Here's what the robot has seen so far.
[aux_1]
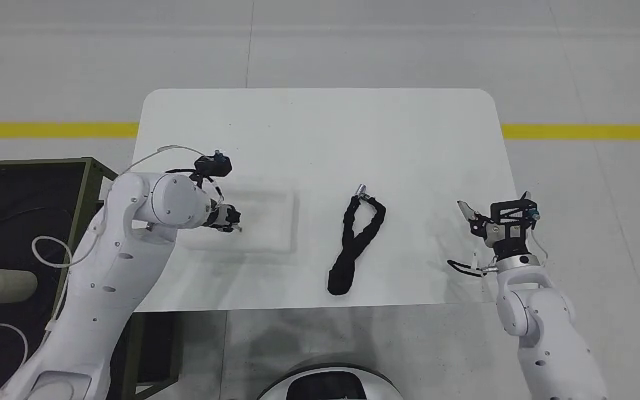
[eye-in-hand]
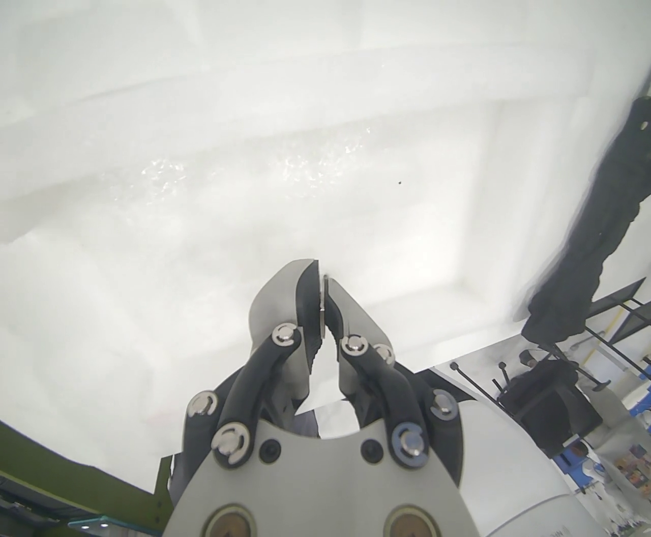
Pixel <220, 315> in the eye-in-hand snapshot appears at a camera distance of 17.6 centimeters.
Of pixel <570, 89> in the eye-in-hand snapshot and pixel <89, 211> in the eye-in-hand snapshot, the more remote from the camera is pixel <570, 89> in the eye-in-hand snapshot.
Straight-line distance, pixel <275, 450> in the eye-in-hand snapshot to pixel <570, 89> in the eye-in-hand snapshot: 25.4 centimeters.
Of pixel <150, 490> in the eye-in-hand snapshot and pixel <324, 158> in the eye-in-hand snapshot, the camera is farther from pixel <150, 490> in the eye-in-hand snapshot.
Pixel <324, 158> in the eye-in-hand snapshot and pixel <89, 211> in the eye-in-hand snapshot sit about 12.6 centimeters from each other.
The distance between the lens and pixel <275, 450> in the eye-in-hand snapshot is 6.1 centimeters.
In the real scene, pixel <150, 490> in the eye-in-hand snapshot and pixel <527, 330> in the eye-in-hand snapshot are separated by 69.0 centimeters, point to point.
